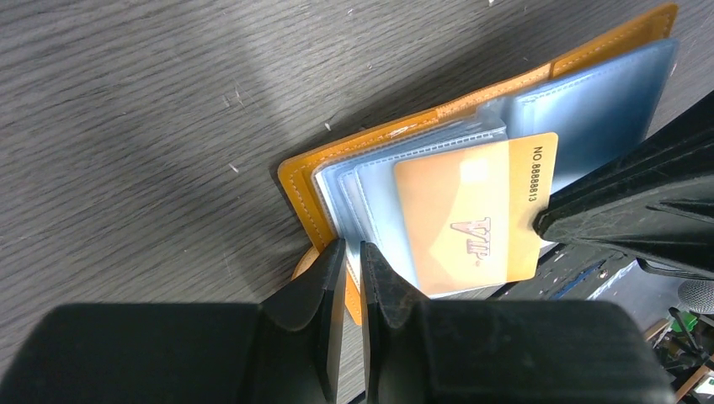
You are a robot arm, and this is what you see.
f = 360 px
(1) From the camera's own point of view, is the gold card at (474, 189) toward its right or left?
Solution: right
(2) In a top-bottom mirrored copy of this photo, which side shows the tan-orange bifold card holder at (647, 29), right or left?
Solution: right
